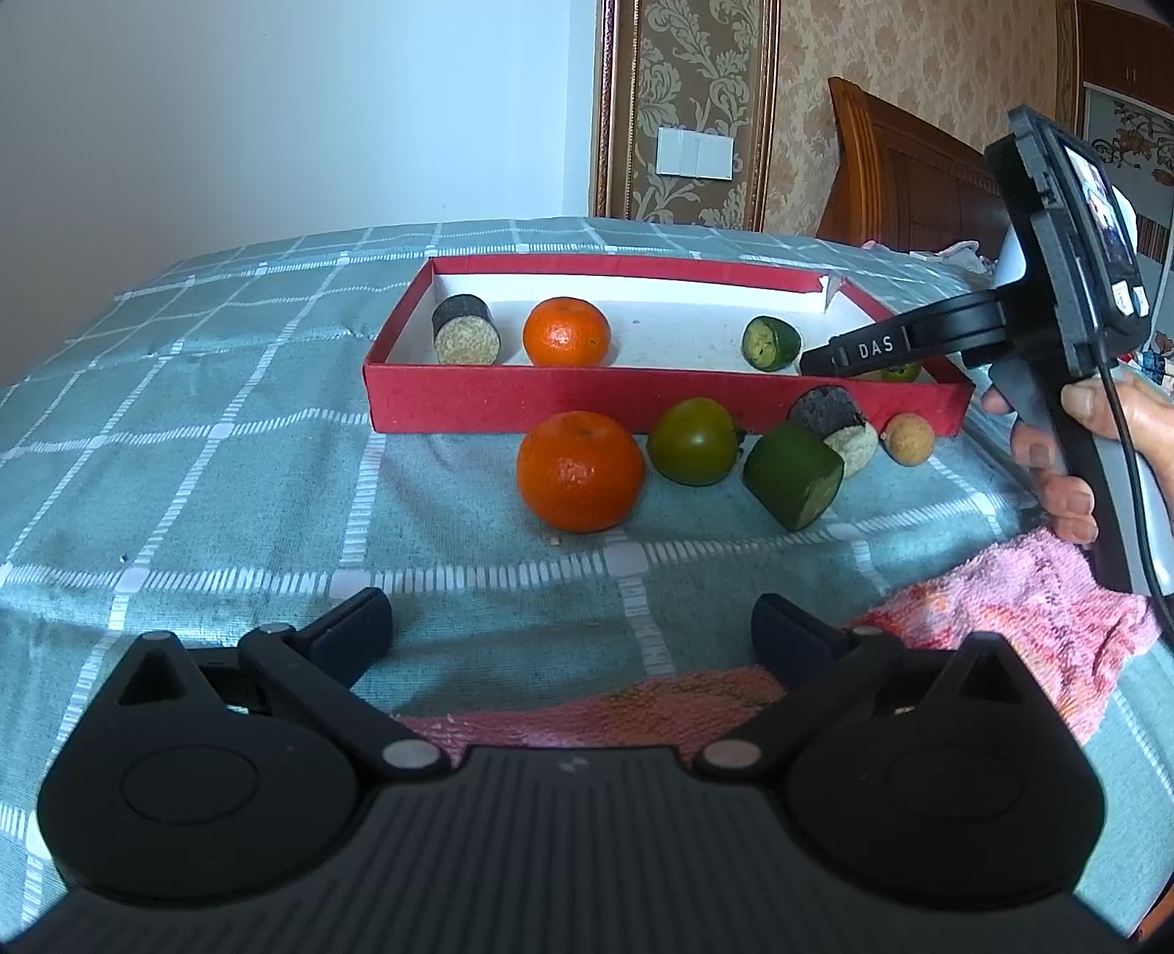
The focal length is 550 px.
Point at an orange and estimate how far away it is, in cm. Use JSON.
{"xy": [580, 468], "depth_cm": 17.2}
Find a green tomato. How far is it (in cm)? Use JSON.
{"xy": [695, 442], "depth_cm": 19.7}
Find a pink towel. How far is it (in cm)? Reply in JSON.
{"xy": [1033, 591], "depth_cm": 14.1}
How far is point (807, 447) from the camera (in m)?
0.184
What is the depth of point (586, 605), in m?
0.160
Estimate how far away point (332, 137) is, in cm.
68.6
